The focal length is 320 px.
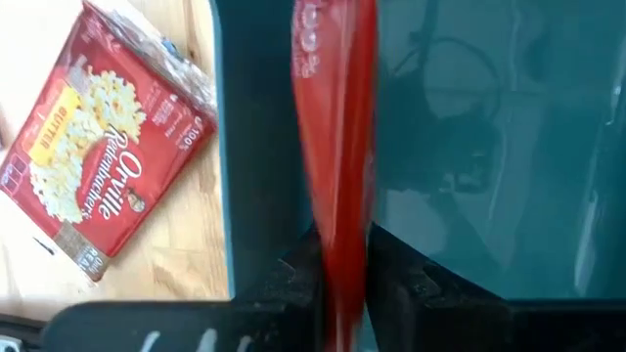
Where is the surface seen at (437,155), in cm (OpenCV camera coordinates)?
(6.5, -1.2, 16.8)

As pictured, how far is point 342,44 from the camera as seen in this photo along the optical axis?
0.064m

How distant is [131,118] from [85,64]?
0.139 feet

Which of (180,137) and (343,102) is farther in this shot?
(180,137)

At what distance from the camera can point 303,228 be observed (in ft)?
0.603

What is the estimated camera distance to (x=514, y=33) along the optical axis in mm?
148

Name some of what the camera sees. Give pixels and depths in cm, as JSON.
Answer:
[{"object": "red bag", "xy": [336, 155], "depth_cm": 7.0}]

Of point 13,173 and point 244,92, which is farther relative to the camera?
point 13,173

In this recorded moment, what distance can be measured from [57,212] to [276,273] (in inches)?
8.99

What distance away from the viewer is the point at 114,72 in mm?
185

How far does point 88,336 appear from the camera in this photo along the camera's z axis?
0.115 feet

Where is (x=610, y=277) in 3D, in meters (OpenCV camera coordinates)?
(0.145, 0.048, 0.154)

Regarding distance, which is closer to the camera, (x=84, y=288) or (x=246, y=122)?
(x=246, y=122)

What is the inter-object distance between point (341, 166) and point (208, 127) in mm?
133

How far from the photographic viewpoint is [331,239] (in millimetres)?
74

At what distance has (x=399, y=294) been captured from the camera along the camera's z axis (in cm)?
6.5

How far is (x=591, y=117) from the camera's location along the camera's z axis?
0.149 meters

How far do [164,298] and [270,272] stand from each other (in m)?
0.211
